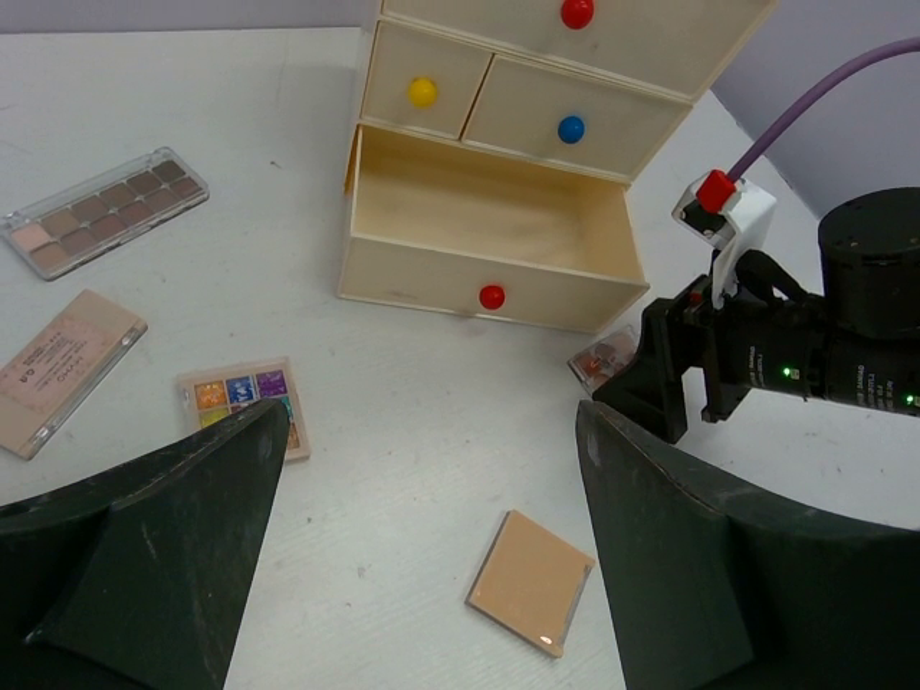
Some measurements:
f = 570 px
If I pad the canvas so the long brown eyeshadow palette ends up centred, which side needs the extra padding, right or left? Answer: Left
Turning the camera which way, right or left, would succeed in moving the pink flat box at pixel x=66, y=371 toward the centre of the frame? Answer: Left
